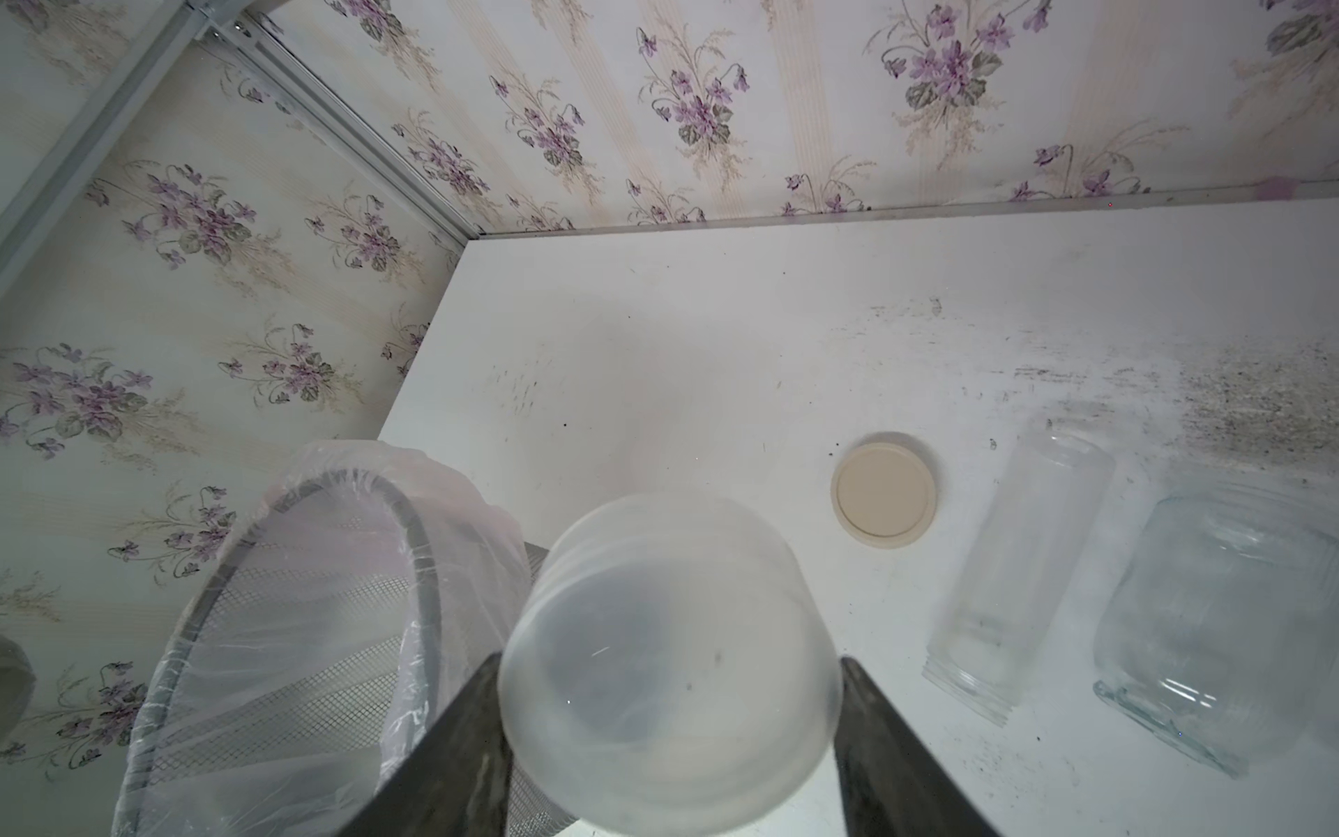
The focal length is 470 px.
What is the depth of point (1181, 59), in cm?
34.3
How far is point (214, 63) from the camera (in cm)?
56.3
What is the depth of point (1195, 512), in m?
0.312
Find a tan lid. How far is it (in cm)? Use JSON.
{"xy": [881, 480], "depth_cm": 39.6}
